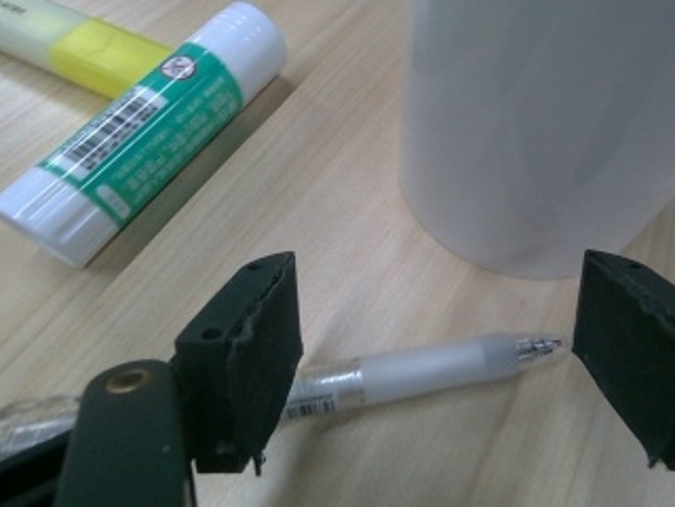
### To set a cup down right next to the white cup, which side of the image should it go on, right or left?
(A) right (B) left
A

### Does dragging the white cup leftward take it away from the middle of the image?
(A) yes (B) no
B

